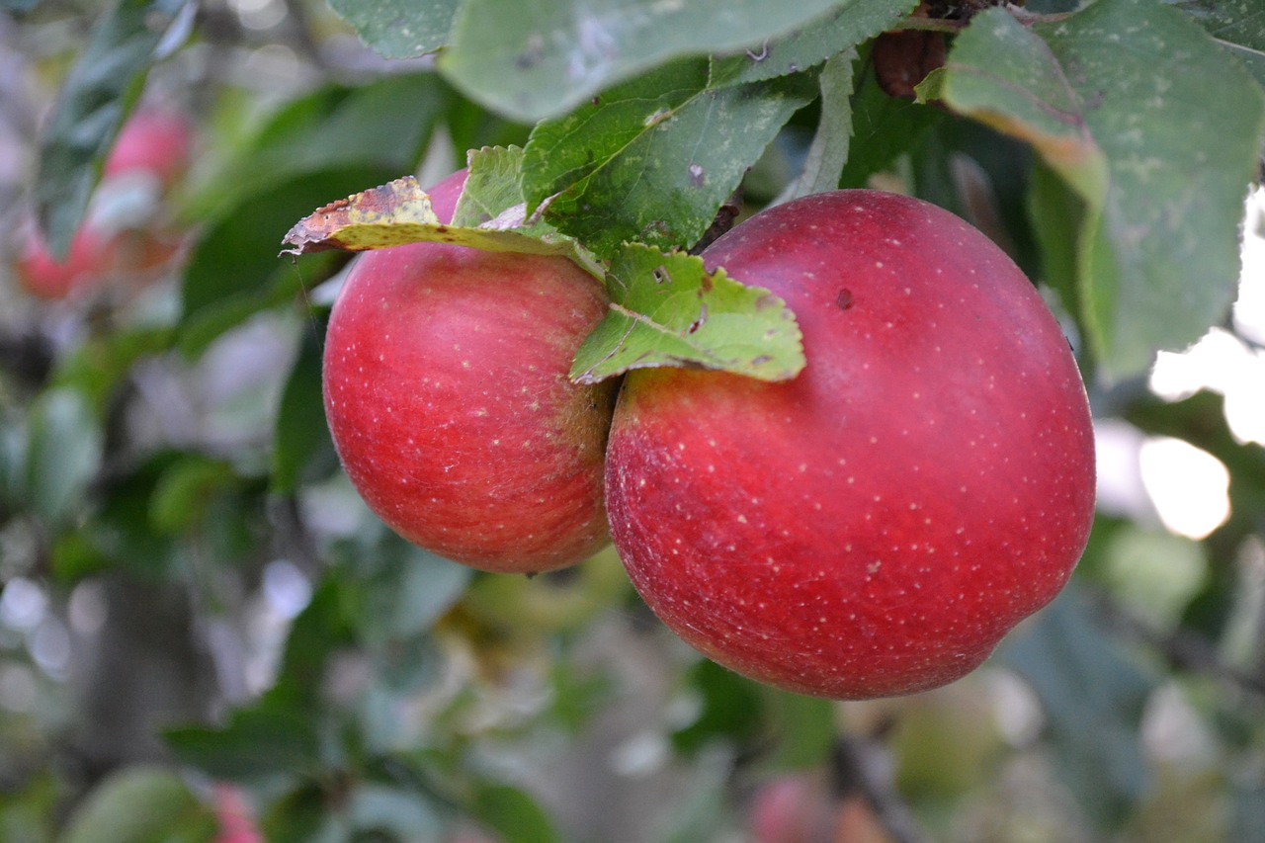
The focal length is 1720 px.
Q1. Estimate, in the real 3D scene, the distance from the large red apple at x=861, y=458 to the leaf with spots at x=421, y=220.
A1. 7.7 cm

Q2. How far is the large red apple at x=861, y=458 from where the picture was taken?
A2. 25.1 cm

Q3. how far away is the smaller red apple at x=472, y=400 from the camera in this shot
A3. 28.0 cm

